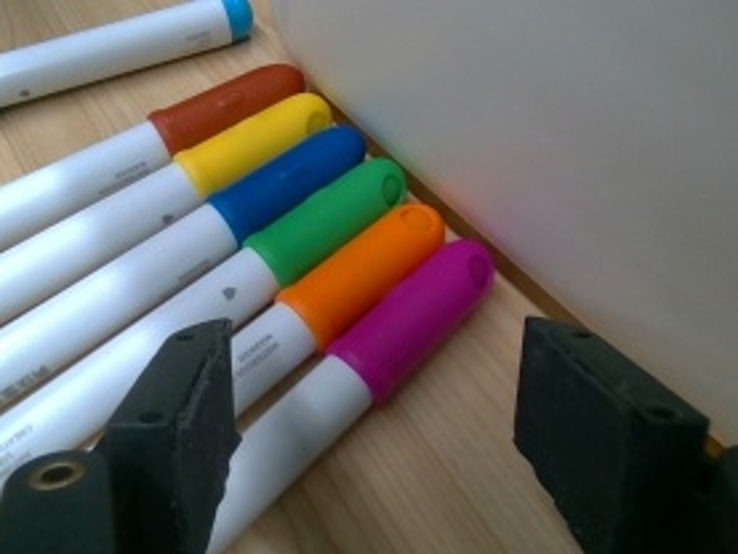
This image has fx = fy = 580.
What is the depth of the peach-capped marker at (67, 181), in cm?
15.0
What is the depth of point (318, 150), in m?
0.155
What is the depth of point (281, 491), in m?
0.119
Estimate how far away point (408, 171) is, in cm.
15.6
